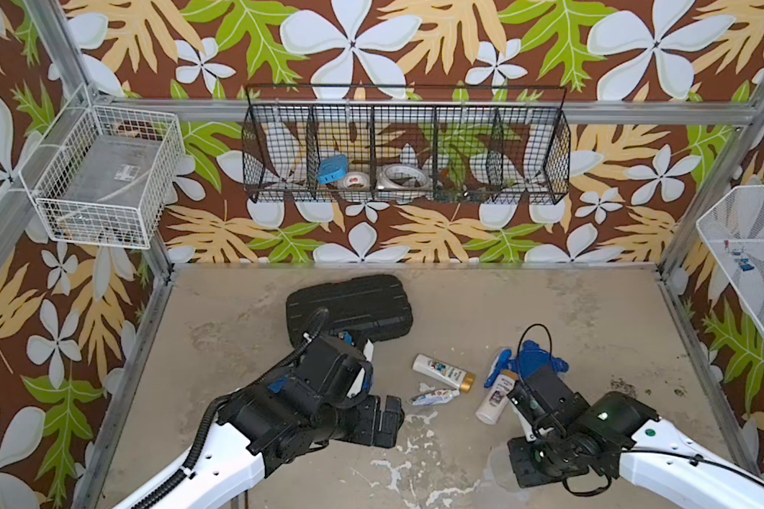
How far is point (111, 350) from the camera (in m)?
1.060
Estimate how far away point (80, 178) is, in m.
0.871
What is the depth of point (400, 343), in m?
1.087
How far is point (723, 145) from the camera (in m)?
1.027
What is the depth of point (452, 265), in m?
1.276
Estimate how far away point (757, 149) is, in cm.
98.2
